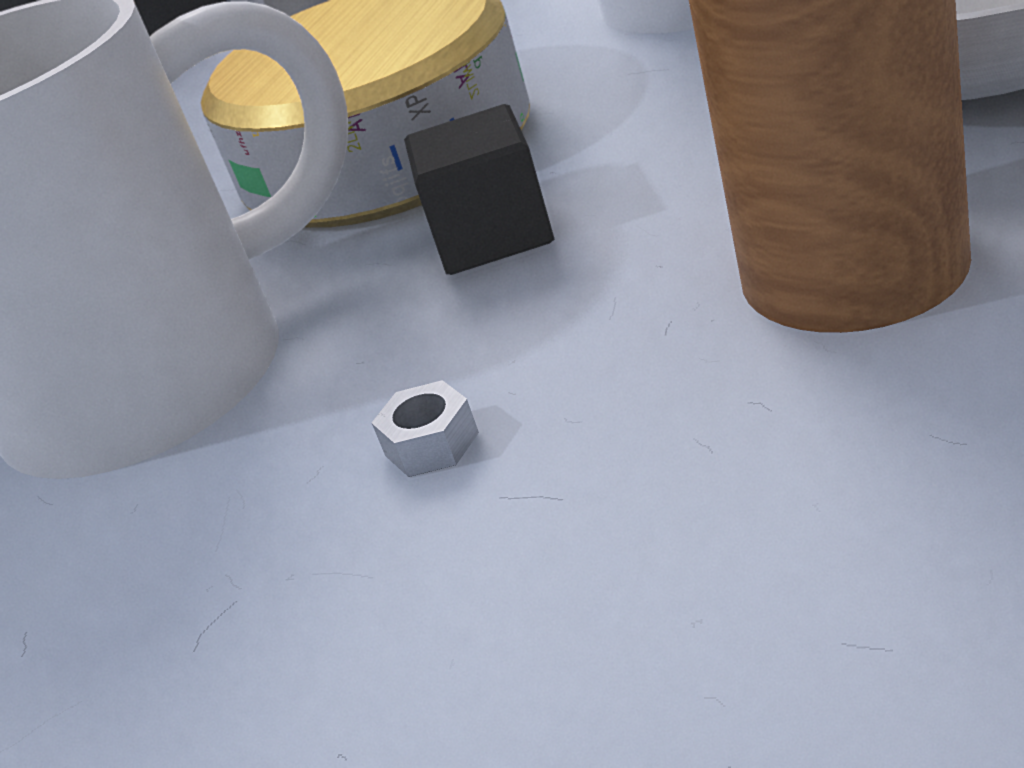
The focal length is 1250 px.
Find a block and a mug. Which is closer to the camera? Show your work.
Block: pixel (478, 189), depth ≈ 27.5 cm
Mug: pixel (135, 230), depth ≈ 24.0 cm
Depths: 24.0 < 27.5
Answer: mug
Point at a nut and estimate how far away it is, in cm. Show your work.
Location: (430, 439)
Endpoints: (379, 440), (472, 417)
Span in the image = √((472 - 379)² + (440 - 417)²) = 96 px
True span ≈ 1.8 cm
Distance from the camera = focal length · true span / span in the image = 1250 · 1.8 / 96 = 23.4 cm
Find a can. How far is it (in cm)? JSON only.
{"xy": [385, 93], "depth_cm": 30.0}
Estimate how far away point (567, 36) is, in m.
0.389
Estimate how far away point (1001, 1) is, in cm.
31.8
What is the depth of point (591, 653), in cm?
18.5
